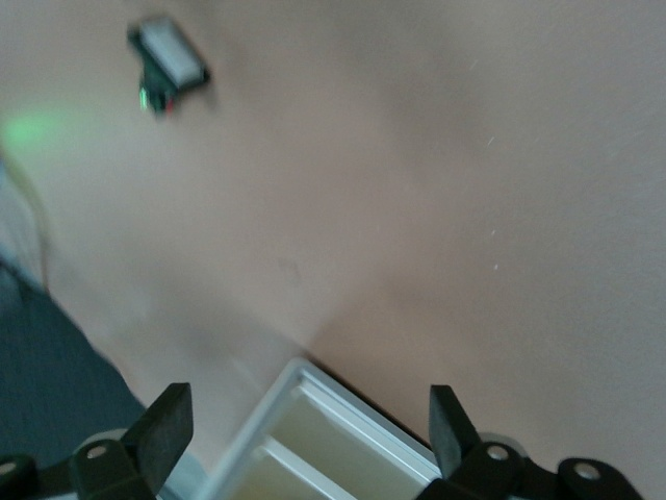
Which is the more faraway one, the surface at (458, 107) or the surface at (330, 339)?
surface at (330, 339)

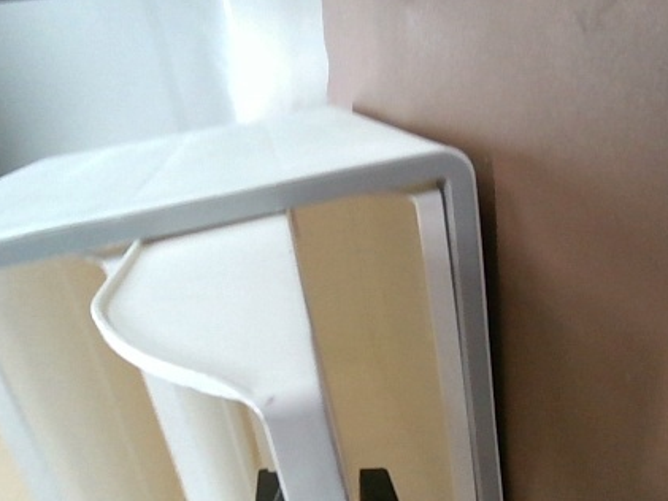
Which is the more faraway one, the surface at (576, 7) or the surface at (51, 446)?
surface at (51, 446)

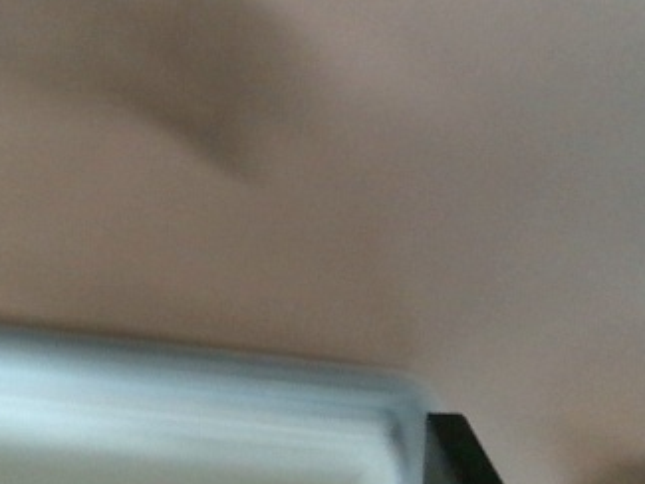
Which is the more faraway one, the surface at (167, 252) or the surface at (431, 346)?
surface at (431, 346)

